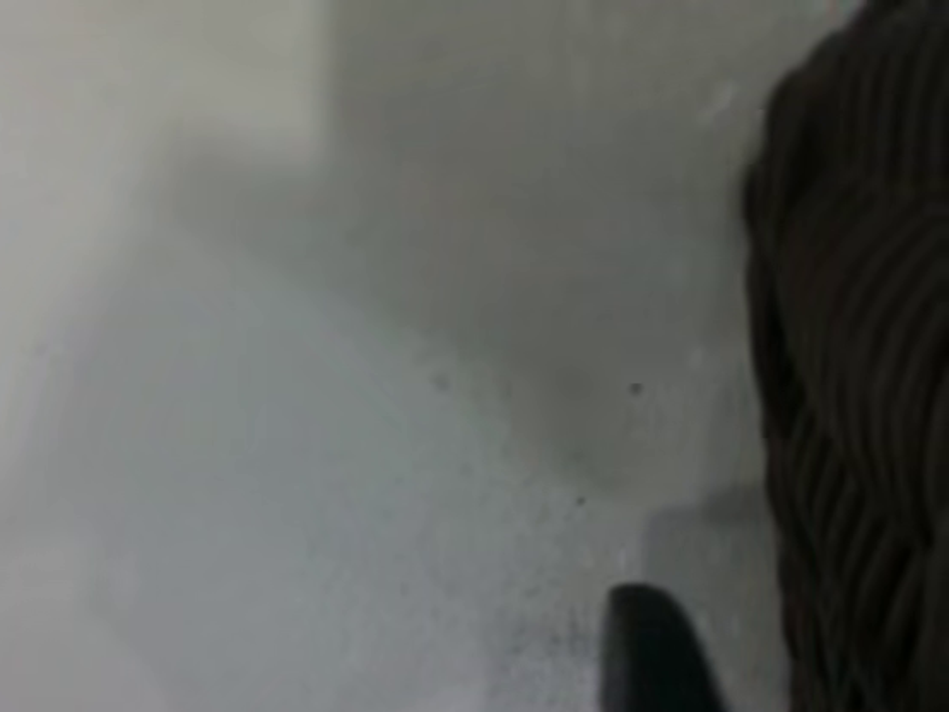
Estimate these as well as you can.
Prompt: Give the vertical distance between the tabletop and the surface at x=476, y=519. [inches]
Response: approximately 0.0in

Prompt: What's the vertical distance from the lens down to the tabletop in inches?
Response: approximately 5.3in

